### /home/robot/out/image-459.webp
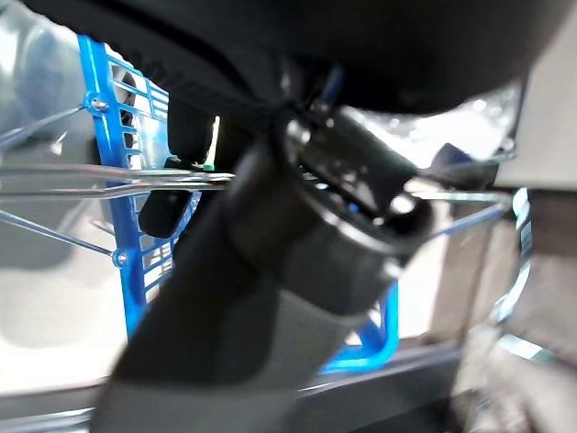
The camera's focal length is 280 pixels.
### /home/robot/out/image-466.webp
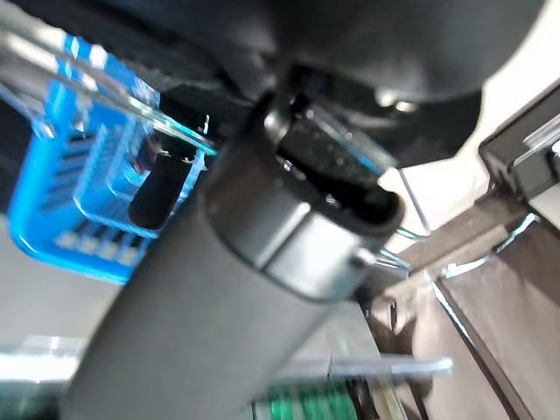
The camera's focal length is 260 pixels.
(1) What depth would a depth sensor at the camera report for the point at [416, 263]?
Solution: 119.2 centimetres
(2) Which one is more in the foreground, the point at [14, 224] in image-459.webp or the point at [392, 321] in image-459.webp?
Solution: the point at [392, 321] in image-459.webp
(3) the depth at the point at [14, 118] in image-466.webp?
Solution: 42.2 centimetres
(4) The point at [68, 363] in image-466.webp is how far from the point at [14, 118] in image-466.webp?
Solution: 40.5 centimetres
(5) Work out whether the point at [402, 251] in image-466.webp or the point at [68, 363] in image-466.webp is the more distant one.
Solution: the point at [402, 251] in image-466.webp
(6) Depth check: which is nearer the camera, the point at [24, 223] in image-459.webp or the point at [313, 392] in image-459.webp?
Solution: the point at [24, 223] in image-459.webp
